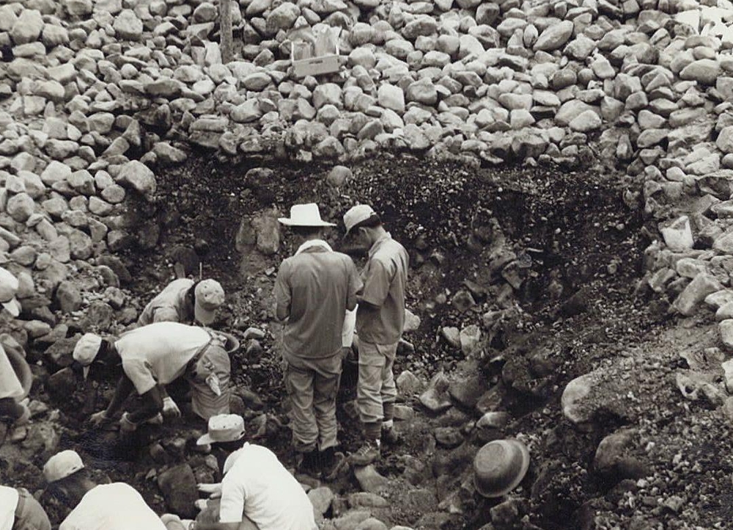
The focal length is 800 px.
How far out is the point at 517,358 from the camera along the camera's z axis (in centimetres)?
604

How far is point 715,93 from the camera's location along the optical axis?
22.9 feet

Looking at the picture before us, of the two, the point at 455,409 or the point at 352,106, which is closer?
the point at 455,409

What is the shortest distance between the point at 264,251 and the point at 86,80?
2.47m

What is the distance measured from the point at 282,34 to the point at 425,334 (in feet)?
11.5

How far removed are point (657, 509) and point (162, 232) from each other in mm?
4645

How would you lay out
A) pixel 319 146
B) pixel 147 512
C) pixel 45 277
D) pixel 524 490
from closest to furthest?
pixel 147 512 → pixel 524 490 → pixel 45 277 → pixel 319 146

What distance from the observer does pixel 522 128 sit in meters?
7.32

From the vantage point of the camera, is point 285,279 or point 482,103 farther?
point 482,103

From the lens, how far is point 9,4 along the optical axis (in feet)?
25.0

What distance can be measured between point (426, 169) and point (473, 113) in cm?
82

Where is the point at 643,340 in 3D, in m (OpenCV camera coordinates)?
(1.89, 0.52, 5.50)

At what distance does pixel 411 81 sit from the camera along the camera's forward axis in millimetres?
7696

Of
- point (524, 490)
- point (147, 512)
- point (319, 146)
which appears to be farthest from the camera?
point (319, 146)

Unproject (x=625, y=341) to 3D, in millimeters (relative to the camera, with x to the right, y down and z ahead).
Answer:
(1796, 530, 5566)

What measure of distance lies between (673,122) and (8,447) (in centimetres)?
589

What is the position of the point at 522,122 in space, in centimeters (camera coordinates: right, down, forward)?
(143, -131, 733)

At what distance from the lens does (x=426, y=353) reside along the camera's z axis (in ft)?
22.0

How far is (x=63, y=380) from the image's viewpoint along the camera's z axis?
18.9ft

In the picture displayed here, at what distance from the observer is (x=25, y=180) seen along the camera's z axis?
6538 millimetres

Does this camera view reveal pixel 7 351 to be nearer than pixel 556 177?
Yes

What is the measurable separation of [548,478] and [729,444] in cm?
106

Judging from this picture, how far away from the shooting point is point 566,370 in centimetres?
566
